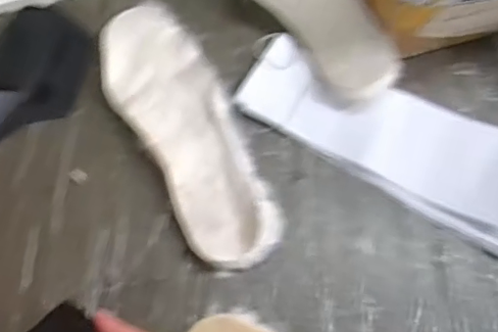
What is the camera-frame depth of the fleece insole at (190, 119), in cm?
52.1
